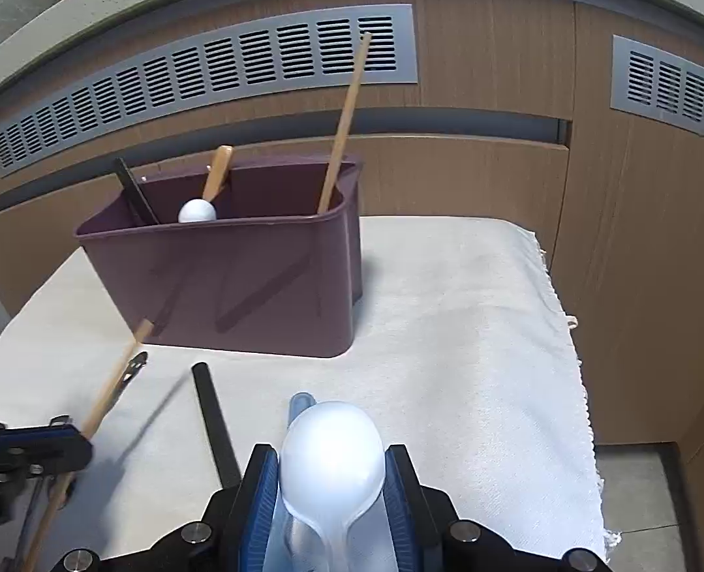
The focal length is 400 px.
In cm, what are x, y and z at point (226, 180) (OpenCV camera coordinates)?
(-8.6, -7.6, 26.8)

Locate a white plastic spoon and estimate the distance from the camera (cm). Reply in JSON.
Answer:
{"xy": [334, 462], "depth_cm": 11.3}

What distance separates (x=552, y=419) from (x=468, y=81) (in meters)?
0.297

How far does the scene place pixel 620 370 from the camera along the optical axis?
494 mm

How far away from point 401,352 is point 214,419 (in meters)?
0.125

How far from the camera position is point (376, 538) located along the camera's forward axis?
157 mm

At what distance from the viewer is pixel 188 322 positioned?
0.846 ft

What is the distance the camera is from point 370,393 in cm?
23.0

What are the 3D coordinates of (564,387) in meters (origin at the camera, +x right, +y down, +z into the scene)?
(0.132, 0.057, 0.217)

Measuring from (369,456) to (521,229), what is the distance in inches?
13.07

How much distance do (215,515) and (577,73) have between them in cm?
42.3

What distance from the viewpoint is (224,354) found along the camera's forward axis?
26.8 centimetres

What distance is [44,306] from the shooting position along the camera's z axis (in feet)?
1.161

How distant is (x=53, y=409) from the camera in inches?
9.16

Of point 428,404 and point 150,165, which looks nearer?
point 428,404

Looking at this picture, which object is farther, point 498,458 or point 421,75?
point 421,75

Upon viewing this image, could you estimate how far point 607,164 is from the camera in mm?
344

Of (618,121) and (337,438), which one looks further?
(618,121)
